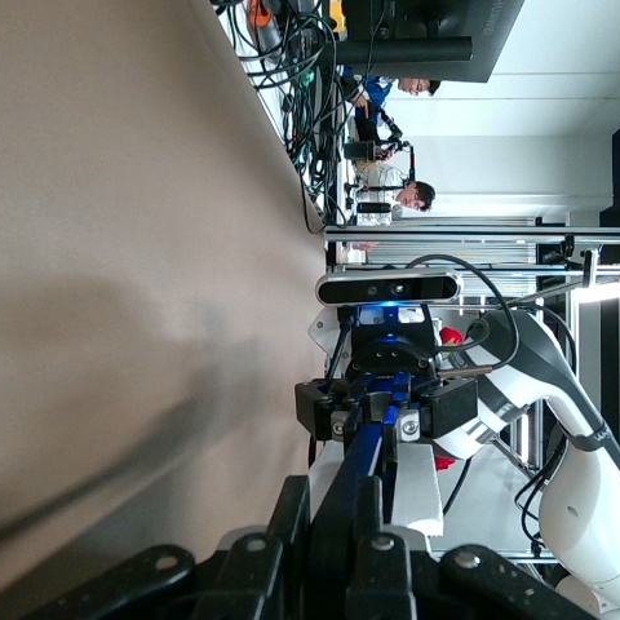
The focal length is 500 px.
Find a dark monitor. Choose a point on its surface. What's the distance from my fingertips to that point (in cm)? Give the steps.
Where the fingertips would meet: pixel (330, 505), depth ≈ 16.4 cm
Dark monitor: pixel (399, 38), depth ≈ 91.5 cm
Ahead = object depth − fingertip depth = 91.5 − 16.4 = 75.1 cm
Right of the fingertips ≈ 7.9 cm
Down from the fingertips ≈ -57.3 cm
Total distance = √(ahead² + right² + down²) = √(75.1² + 7.9² + (-57.3)²) = 94.8 cm
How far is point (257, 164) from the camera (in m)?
0.684
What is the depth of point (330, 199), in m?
1.424
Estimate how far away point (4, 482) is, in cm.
23.0
